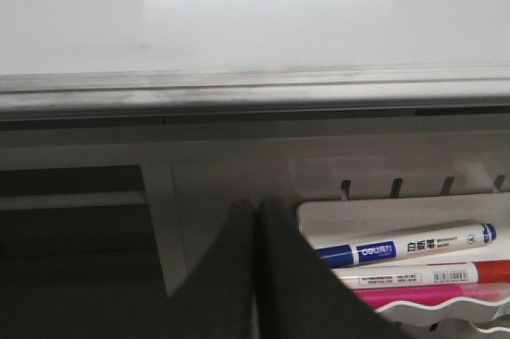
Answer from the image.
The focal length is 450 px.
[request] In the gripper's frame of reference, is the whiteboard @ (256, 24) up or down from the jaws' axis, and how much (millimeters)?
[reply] 23mm up.
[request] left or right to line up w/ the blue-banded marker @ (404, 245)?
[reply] Right.
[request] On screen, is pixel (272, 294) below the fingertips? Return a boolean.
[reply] True.
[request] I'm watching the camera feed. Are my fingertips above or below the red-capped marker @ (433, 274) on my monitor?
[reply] Above.
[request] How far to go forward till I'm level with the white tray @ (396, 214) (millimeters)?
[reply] 208mm.
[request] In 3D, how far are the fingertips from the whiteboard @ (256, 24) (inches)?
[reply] 6.7in.
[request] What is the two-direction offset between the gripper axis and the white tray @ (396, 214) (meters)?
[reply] 0.111m to the right / 0.135m down.
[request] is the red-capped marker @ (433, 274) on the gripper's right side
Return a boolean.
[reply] True
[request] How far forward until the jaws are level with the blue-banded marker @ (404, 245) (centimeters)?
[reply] 17.4cm.
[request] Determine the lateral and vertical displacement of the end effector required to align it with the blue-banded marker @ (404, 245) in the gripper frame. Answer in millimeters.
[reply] 107mm to the right / 138mm down.
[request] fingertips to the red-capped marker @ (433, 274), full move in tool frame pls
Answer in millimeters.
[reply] 121mm to the right / 147mm down / 154mm forward.
